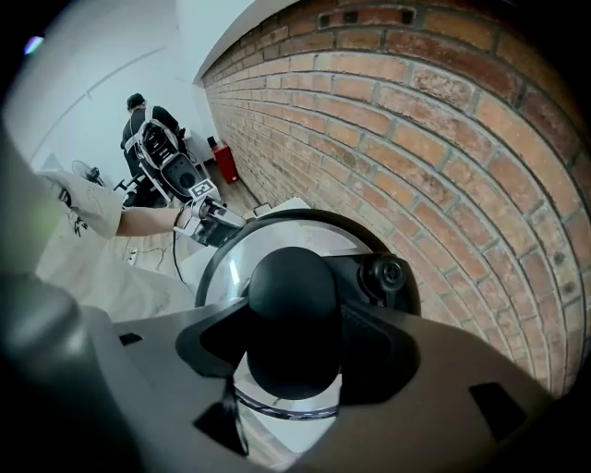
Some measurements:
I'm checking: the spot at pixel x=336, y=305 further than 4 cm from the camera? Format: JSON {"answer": true}
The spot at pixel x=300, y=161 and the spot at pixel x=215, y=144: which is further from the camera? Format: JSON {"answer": "spot at pixel x=215, y=144"}
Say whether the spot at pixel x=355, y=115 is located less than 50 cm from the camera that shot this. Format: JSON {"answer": true}
